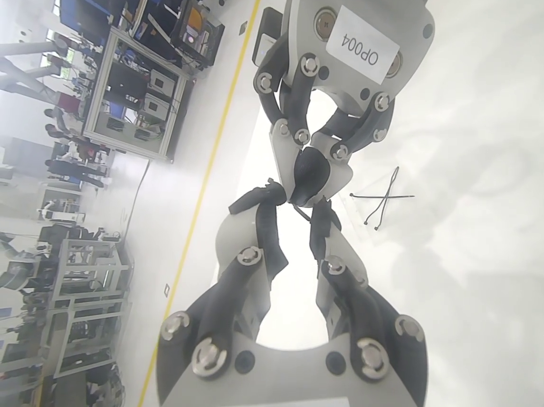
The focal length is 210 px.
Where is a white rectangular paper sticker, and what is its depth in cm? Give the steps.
Position in the image: (362, 50)
Edge pixels: (333, 27), (391, 64)
Size in the image = √((391 - 333)² + (64 - 27)²) = 69 px
Physical size ≈ 3.5 cm
Distance from the camera = focal length · physical size / size in the image = 210 · 3.5 / 69 = 10.7 cm
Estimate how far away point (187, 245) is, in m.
2.285
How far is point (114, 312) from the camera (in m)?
3.208
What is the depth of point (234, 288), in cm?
8.0
